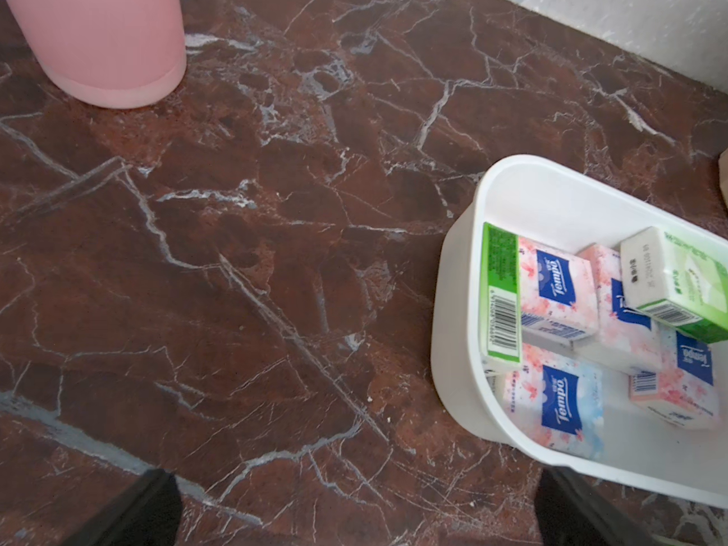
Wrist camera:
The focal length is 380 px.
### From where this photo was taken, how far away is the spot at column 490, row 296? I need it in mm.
203

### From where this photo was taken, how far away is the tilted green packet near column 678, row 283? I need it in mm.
245

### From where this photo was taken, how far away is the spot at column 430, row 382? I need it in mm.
236

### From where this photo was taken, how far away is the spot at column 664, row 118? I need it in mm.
427

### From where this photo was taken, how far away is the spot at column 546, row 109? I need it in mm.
364

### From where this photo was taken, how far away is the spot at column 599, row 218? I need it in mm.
268

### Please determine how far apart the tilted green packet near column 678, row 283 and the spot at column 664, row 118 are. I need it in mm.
281

